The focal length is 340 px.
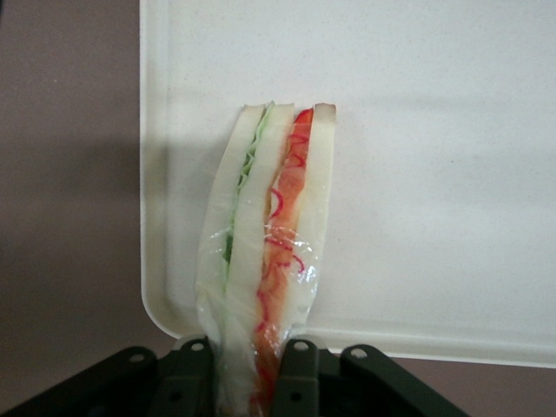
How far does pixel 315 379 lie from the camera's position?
0.308 ft

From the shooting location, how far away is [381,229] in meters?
0.200

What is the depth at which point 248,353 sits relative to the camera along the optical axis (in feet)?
0.380

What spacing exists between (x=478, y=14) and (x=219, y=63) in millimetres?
133

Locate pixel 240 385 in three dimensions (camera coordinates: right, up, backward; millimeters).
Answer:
(-13, -57, -111)

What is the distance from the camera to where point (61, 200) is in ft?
0.632

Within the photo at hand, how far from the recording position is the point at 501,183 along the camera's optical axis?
0.193m

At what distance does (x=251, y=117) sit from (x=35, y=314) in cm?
18.6

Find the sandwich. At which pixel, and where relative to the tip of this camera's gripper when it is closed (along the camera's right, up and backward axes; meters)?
(270, 261), offset (0.008, 0.034, 0.032)

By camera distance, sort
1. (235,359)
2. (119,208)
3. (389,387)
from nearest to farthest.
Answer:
(389,387), (235,359), (119,208)

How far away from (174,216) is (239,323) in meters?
0.096

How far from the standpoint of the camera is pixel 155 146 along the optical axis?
0.600 feet

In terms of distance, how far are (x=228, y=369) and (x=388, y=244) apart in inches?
4.97

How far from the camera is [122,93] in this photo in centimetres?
17.7

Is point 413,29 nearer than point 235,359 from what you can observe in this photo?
No

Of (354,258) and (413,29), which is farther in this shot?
(354,258)

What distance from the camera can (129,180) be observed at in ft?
0.625

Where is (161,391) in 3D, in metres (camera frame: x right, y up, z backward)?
(-0.031, -0.047, -0.088)
